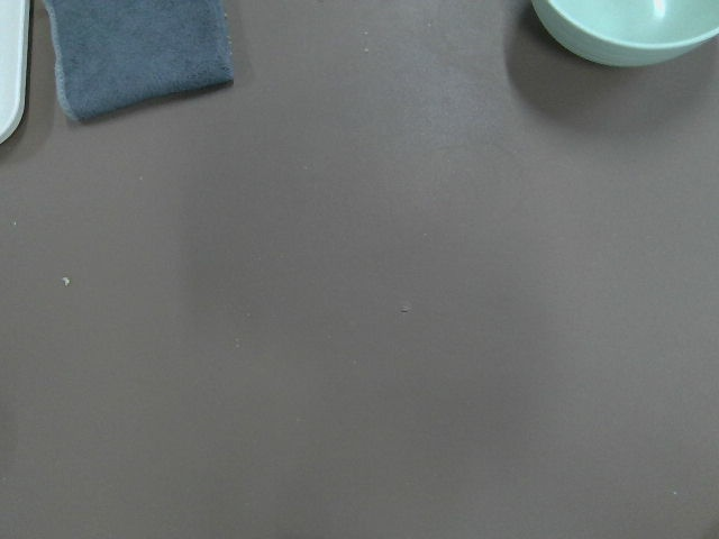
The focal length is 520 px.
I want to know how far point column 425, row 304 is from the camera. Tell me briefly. It's about 12.8 in away.
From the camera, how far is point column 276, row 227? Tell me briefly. I'd estimate 13.5 in.
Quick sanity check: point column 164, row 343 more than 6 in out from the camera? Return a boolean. True
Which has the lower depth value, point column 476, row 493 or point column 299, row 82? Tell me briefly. Point column 476, row 493 is closer to the camera.
